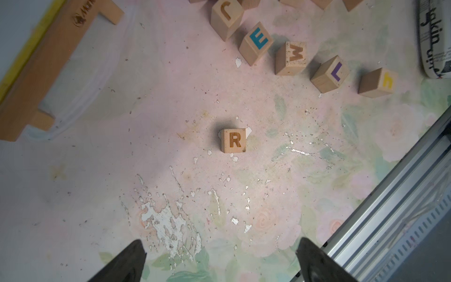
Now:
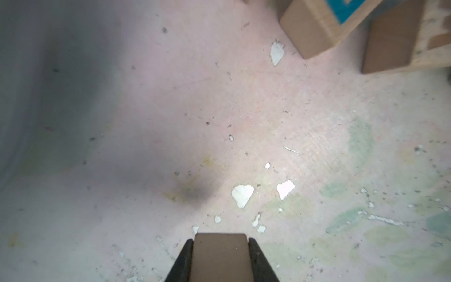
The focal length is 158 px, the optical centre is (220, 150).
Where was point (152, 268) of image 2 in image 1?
[163, 194]
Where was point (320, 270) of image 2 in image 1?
[272, 189]
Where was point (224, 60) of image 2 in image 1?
[215, 63]
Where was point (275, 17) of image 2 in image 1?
[237, 48]
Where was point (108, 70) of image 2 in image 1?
[156, 62]
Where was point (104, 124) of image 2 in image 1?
[148, 90]
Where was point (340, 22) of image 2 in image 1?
[259, 48]
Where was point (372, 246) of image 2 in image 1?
[297, 170]
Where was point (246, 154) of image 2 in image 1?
[226, 110]
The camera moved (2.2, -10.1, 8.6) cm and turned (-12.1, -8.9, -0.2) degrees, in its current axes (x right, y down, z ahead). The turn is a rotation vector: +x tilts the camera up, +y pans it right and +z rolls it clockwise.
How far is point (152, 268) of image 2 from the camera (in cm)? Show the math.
Match in image 1: (163, 194)
Lens distortion: small, but non-square pixels can throw off triangulation
Depth: about 15.7 cm
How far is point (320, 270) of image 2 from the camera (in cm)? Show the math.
Match in image 1: (272, 189)
Lens distortion: small, but non-square pixels can throw off triangulation
Depth: about 15.1 cm
